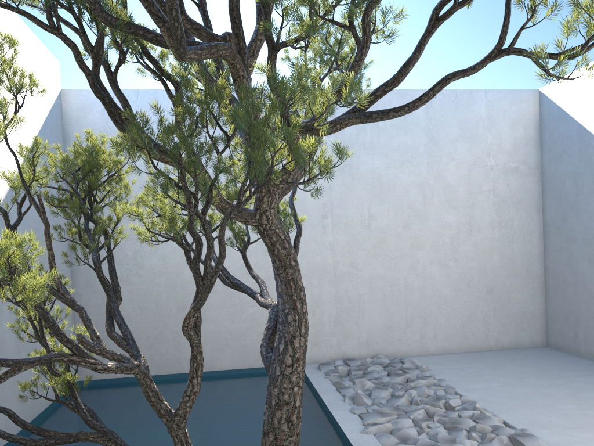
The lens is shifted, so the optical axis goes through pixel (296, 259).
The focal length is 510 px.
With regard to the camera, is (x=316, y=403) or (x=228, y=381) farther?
(x=228, y=381)

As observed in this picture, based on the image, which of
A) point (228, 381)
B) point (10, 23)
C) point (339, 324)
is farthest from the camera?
point (339, 324)

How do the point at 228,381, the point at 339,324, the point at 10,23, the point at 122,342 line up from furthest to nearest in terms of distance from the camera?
the point at 339,324
the point at 228,381
the point at 10,23
the point at 122,342

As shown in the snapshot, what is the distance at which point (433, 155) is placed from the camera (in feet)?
17.5

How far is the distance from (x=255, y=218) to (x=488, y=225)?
3.93 m

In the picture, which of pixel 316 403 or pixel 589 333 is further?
pixel 589 333

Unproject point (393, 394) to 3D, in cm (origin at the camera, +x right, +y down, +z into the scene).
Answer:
(75, 104, 399)

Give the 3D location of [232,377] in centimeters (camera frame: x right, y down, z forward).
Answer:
(-62, 113, 495)

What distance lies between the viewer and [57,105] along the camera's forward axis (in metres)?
4.67

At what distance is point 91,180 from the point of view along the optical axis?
249 cm

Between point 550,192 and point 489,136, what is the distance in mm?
855

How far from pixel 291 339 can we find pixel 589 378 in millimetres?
3242

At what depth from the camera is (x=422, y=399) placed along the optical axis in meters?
3.75

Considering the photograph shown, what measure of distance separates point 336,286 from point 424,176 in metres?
1.46

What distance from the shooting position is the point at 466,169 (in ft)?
17.7

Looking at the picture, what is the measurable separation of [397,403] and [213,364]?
80.7 inches

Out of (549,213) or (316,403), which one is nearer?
(316,403)

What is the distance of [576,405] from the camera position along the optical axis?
3565 millimetres

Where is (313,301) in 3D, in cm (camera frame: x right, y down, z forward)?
(17, 42, 518)

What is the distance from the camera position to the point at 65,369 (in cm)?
236

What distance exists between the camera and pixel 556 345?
5379 millimetres

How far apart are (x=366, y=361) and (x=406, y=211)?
1587 mm

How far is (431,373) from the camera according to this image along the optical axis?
179 inches
